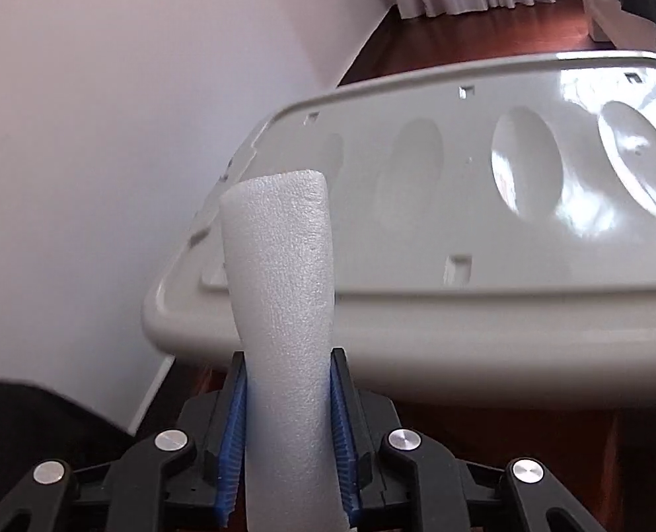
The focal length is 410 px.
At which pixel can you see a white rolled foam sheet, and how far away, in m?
(283, 337), 0.106 m

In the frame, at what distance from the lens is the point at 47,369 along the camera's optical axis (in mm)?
499

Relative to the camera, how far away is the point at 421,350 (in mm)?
252

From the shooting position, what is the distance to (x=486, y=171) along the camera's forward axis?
1.152 feet

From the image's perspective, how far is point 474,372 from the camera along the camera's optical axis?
0.231 meters

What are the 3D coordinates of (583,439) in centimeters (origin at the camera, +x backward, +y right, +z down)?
(-23.3, 18.8, 12.4)

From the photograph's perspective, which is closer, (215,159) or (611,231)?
(611,231)

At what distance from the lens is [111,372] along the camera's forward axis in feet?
1.986

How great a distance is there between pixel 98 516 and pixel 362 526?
52 mm

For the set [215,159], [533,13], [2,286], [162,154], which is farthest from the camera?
[533,13]

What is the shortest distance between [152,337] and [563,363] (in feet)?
1.155

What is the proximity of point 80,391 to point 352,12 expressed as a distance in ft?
5.344

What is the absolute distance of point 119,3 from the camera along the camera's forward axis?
570 millimetres

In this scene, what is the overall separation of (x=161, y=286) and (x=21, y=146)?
339 millimetres

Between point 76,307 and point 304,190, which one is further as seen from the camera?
point 76,307

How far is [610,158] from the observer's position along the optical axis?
29.8 cm

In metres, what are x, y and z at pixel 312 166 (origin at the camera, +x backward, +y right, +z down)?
(-0.469, -0.018, -0.118)

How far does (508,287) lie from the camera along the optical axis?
10.29 inches
